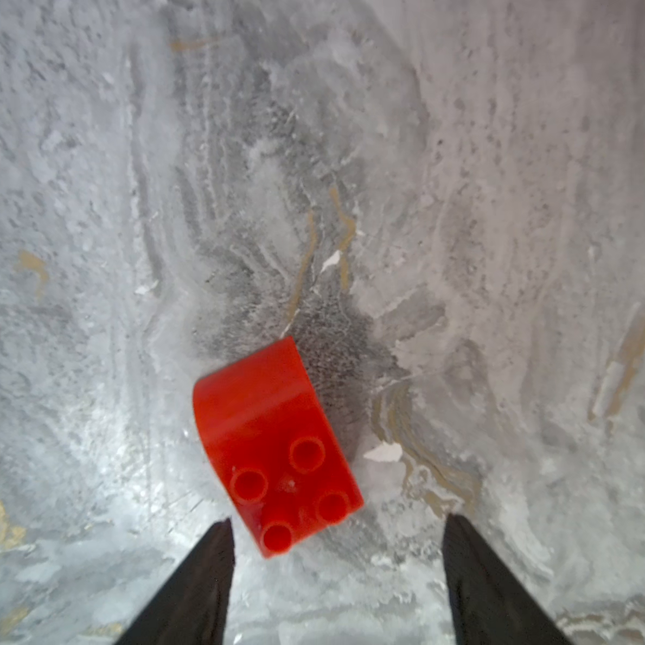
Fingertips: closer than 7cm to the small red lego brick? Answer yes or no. Yes
